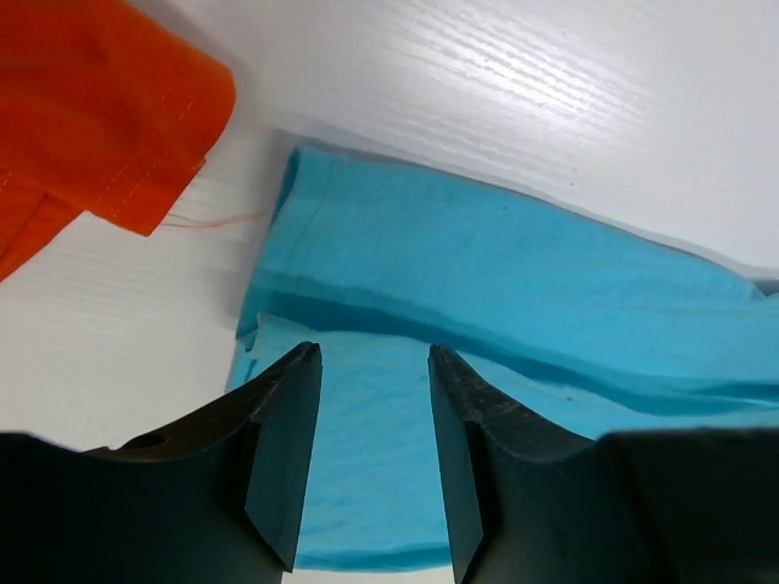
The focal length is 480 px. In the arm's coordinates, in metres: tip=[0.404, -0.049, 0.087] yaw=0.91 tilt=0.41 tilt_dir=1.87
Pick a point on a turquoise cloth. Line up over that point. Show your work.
Turquoise cloth: at (610, 329)
Spot straight below the gripper: (340, 255)
Gap right in the image ≈ 0.154 m
Gap up in the image ≈ -0.069 m
Image right, in the arm's axes = (cos(yaw), sin(yaw)) = (cos(0.91), sin(0.91)) = (0.614, 0.790)
Image up, in the arm's axes = (-sin(yaw), cos(yaw)) = (-0.790, 0.614)
Move = gap right * image right + gap up * image up = 0.154 * (0.614, 0.790) + (-0.069) * (-0.790, 0.614) = (0.149, 0.079) m
Goal = tip + move = (0.404, -0.049) + (0.149, 0.079) = (0.553, 0.030) m
Distance to move = sqrt(0.149^2 + 0.079^2) = 0.169 m
Lined up to begin with (within 0.02 m)? 0.169 >= 0.02, so no
